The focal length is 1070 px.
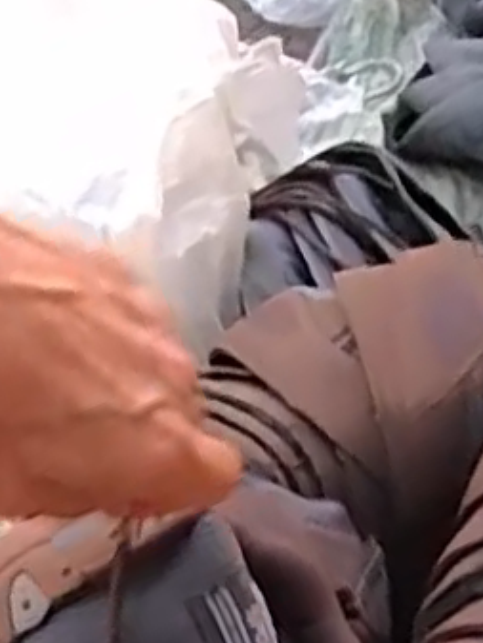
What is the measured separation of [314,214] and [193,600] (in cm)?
45.7

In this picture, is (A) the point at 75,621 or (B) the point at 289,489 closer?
(A) the point at 75,621

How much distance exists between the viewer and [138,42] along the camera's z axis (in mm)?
894

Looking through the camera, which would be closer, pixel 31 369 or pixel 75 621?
pixel 31 369

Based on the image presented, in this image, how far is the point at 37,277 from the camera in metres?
0.263

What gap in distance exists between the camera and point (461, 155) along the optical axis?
3.937 ft

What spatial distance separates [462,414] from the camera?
21.27 inches

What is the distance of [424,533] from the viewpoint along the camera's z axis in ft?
1.845

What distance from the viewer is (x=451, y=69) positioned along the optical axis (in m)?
1.232

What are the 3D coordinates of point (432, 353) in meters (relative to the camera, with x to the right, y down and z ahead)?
(0.095, 0.017, 0.541)

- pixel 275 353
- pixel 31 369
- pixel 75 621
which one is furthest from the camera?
pixel 275 353

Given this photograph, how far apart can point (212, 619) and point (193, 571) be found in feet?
0.056

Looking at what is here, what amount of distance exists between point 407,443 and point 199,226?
223 mm

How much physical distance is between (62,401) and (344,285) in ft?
1.146

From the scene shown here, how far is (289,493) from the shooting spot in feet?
1.675

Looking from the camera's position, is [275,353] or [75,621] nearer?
[75,621]

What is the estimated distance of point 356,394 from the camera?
0.551m

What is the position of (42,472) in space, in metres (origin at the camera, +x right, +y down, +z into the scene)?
(-0.051, 0.039, 0.272)

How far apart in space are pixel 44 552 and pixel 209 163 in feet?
1.327

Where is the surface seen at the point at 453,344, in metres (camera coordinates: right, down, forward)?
(0.105, 0.012, 0.539)

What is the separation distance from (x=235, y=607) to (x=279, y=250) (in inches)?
17.14

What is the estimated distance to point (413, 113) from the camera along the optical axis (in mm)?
1232

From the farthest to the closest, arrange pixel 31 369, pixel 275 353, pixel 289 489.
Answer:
pixel 275 353 → pixel 289 489 → pixel 31 369
